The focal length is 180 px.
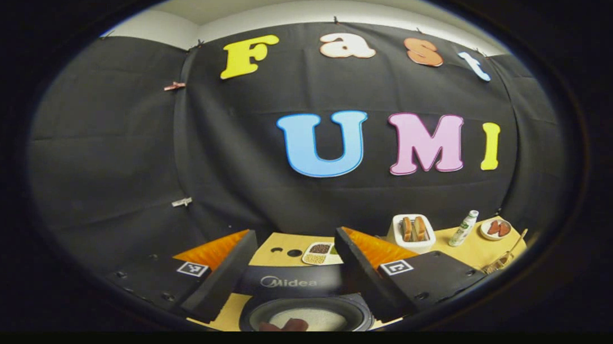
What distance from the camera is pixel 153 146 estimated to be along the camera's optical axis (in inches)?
23.53

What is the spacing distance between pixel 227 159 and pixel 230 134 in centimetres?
12.7

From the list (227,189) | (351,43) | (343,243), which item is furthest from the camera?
(227,189)

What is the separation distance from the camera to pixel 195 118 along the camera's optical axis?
0.71m

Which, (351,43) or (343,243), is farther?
(351,43)

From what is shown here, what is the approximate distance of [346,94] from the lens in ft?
1.95

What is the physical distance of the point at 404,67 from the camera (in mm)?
513

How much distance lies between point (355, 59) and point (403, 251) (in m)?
0.72

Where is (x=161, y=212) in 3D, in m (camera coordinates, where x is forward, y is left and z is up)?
(0.638, 0.697, -0.239)

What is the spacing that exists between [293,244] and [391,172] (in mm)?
559

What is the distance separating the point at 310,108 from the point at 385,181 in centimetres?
43.4

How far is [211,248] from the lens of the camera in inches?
3.99

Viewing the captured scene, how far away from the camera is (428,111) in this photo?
54.9cm

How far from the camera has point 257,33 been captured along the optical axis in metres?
0.56

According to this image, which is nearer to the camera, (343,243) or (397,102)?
(343,243)

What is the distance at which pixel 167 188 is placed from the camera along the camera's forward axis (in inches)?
26.99

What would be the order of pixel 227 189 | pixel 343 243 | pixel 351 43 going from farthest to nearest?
pixel 227 189 > pixel 351 43 > pixel 343 243

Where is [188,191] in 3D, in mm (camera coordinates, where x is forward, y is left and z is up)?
(806, 629, -128)

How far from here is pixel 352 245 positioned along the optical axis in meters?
0.12

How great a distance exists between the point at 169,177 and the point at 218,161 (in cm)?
29.3

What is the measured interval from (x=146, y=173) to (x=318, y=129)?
797 mm

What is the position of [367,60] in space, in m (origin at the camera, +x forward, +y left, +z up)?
(0.536, -0.246, 0.484)

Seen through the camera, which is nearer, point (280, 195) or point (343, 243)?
point (343, 243)
